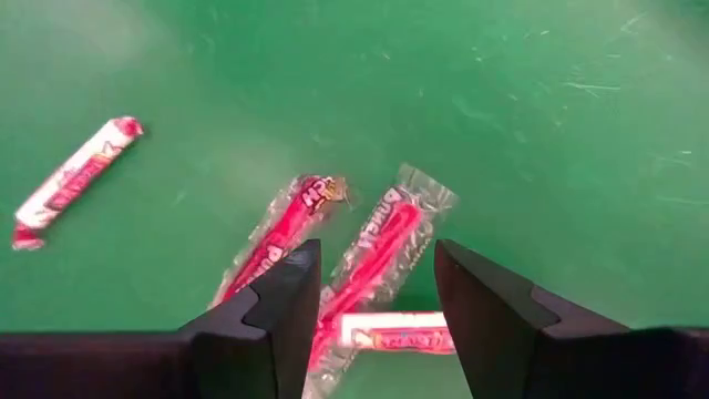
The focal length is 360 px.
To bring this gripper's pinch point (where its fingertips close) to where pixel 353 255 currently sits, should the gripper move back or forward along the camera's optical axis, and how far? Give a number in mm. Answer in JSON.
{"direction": "forward", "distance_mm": 43}

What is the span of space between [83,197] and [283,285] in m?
0.153

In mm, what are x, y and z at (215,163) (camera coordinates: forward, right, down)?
(165, -64, -16)

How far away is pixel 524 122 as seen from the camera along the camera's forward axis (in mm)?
149

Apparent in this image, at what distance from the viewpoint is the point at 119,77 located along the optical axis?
0.176 meters

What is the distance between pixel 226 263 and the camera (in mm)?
160

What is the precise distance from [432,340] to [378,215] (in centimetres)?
5.3

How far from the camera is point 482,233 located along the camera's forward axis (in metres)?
0.147

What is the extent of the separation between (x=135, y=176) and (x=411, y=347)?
146mm

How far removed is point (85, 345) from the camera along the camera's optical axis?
0.033 metres

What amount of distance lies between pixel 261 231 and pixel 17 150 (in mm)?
136

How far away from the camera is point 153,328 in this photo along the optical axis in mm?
161

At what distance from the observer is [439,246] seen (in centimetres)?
10.5

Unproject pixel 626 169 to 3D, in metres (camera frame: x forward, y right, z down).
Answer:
(0.143, 0.109, -0.012)

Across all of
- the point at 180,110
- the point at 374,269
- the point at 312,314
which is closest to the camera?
the point at 312,314

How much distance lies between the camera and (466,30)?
156mm

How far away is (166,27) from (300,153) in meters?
0.095

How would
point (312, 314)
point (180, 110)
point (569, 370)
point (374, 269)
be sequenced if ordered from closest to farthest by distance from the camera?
1. point (569, 370)
2. point (312, 314)
3. point (374, 269)
4. point (180, 110)

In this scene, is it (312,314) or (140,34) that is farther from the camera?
(140,34)

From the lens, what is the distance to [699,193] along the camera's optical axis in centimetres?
13.9

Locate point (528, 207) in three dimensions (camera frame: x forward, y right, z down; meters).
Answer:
(0.146, 0.071, 0.004)

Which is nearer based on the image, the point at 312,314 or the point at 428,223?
the point at 312,314

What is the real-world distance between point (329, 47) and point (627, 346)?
0.507 feet

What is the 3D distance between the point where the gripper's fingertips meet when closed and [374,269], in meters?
0.042

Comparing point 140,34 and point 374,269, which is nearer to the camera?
point 374,269

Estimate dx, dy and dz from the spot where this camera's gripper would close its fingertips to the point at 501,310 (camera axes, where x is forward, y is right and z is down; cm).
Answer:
(-3.8, 1.9, 0.4)

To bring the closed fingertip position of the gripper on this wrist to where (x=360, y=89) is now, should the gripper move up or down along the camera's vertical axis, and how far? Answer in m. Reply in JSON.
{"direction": "up", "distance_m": 0.067}
